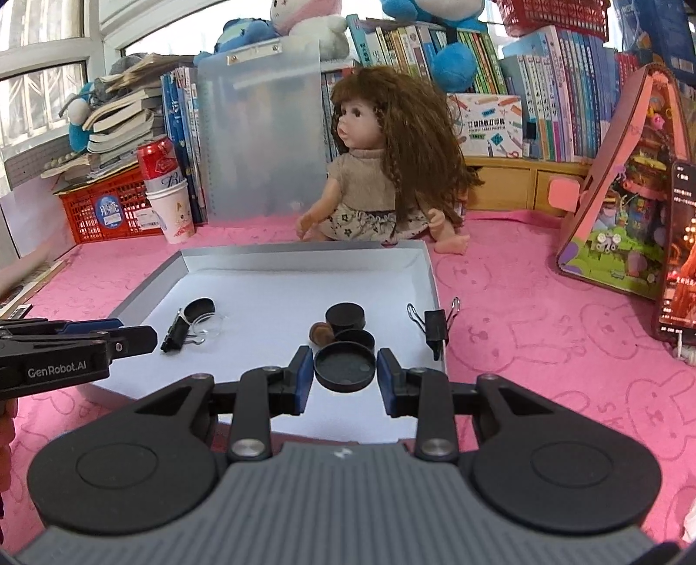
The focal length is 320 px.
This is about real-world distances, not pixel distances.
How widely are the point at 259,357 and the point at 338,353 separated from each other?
117 mm

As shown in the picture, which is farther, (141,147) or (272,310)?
(141,147)

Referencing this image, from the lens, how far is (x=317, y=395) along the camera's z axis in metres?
0.215

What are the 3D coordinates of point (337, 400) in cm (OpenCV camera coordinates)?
(-0.4, 8.4, 21.1)

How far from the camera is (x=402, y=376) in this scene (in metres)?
0.102

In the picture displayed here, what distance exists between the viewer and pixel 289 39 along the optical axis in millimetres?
410

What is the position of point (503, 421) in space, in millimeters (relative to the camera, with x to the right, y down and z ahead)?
(36, 33, 62)

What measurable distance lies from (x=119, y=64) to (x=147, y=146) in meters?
0.368

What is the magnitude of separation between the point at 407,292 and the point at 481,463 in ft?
0.861

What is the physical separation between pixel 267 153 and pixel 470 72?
13.48 inches

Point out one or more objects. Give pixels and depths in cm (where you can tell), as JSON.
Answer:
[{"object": "tray", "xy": [283, 291], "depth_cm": 33.3}, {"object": "phone", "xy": [683, 252]}, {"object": "black round lid", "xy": [345, 367], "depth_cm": 15.2}, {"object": "pink toy house", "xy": [627, 196]}]

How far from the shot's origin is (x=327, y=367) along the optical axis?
0.500 feet

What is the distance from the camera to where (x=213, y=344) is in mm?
270

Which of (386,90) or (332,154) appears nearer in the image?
(386,90)

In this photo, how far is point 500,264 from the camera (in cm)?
34.5

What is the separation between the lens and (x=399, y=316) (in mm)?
280

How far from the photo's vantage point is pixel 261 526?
0.036m
